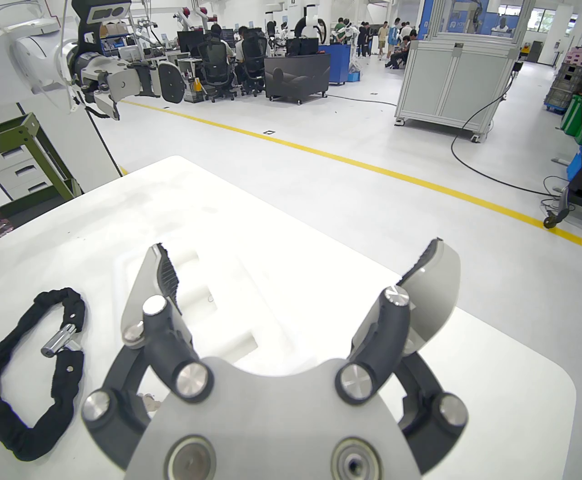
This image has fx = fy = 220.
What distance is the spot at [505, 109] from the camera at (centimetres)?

The depth is 299.3 centimetres.

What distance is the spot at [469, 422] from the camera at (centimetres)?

The depth is 20.5 centimetres.

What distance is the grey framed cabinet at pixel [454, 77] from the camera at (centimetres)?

The depth is 195.4 centimetres.

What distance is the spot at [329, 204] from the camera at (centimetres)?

The depth is 151.4 centimetres.

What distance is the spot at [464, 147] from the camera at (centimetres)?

The depth is 212.3 centimetres.

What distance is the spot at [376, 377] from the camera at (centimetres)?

The depth is 6.1 centimetres.

